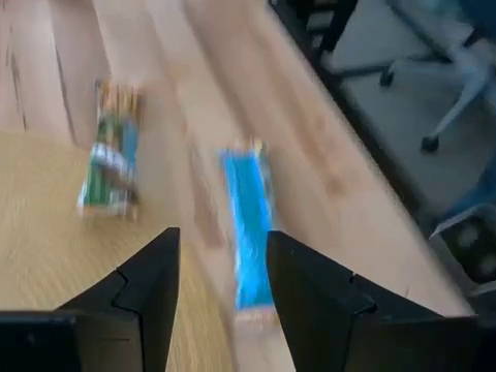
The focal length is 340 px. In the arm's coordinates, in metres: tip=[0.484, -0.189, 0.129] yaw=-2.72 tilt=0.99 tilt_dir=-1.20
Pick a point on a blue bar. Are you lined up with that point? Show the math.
Blue bar: pixel (248, 240)
Where the gripper would land if lowered vertically: (203, 333)
Gap right in the image ~ 0.028 m
Gap up in the image ~ 0.052 m
Image right, in the arm's axes = (cos(yaw), sin(yaw)) = (cos(-2.72), sin(-2.72)) = (-0.912, -0.409)
Image up, in the arm's axes = (-sin(yaw), cos(yaw)) = (0.409, -0.912)
Move = gap right * image right + gap up * image up = 0.028 * (-0.912, -0.409) + 0.052 * (0.409, -0.912) = (-0.004, -0.059) m
Goal = tip + move = (0.484, -0.189) + (-0.004, -0.059) = (0.480, -0.248) m
Distance to move = sqrt((-0.004)**2 + (-0.059)**2) = 0.059 m
Lined up (within 0.02 m)? 0.059 >= 0.02, so no
